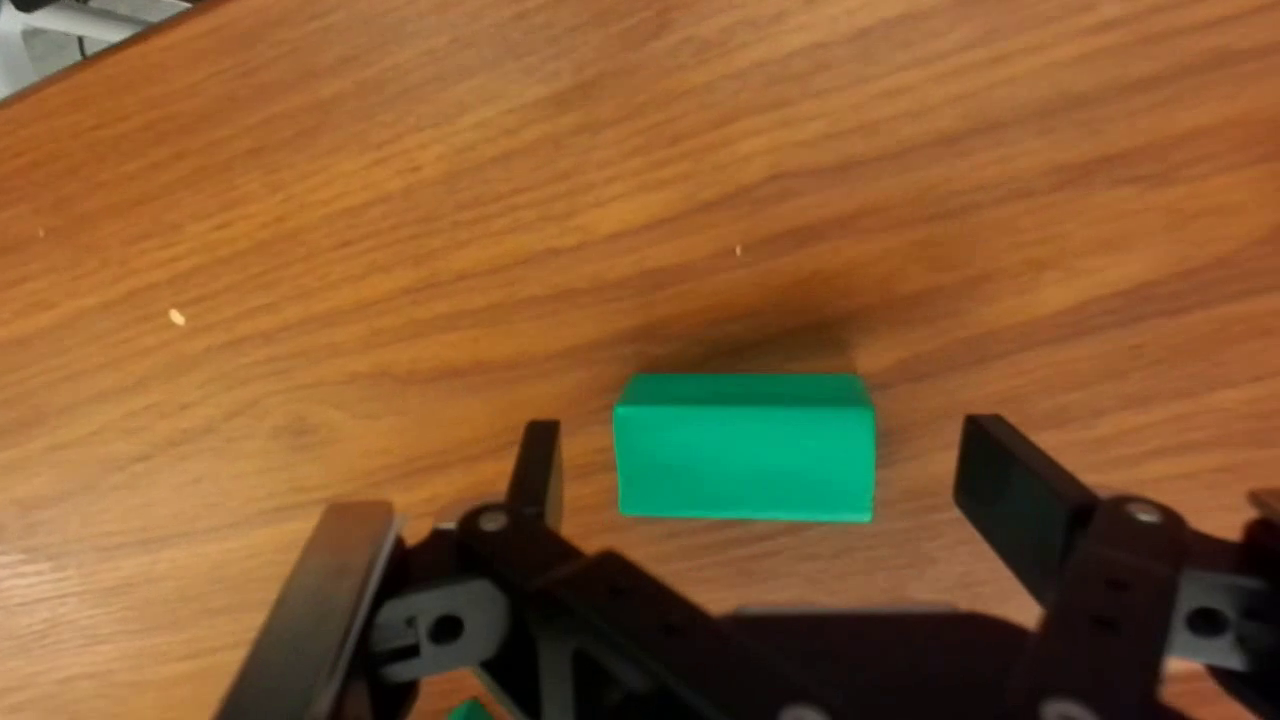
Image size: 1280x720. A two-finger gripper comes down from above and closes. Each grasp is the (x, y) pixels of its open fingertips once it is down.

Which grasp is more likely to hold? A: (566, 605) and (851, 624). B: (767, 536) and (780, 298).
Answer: B

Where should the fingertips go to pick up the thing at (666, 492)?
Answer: [[606, 438], [896, 428]]

